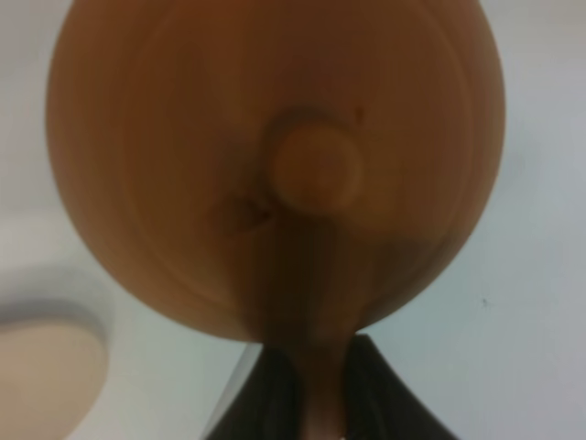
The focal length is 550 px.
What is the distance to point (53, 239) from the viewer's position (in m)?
0.19

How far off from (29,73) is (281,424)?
11.7 centimetres

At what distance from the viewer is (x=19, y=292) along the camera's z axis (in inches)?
7.64

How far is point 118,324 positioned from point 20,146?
11.3 centimetres

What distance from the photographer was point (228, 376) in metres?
0.39

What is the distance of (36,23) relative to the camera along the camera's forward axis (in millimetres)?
142

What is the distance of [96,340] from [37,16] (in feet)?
0.49

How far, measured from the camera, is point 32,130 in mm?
160

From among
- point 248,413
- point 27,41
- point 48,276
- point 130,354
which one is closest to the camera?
point 248,413

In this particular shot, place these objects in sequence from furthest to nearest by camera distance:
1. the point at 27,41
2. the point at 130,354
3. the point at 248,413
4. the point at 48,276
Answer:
the point at 130,354 > the point at 48,276 > the point at 27,41 > the point at 248,413

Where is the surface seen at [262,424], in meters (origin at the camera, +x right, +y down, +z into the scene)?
(-0.004, 0.030, 0.084)

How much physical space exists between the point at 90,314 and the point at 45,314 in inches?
0.88

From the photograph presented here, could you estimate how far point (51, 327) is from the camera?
218 millimetres

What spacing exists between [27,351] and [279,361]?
153 millimetres

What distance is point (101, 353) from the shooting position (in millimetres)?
255

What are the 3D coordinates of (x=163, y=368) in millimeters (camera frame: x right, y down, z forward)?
(-71, 81, 310)

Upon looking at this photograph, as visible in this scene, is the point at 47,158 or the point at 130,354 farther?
the point at 130,354

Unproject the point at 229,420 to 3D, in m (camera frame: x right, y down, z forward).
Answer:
(-0.010, 0.030, 0.086)

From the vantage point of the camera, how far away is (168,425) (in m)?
0.37

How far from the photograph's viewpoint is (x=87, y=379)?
0.26 meters

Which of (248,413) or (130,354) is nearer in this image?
(248,413)

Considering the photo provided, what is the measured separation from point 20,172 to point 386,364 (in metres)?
0.12

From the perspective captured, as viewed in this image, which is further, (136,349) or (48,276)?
(136,349)
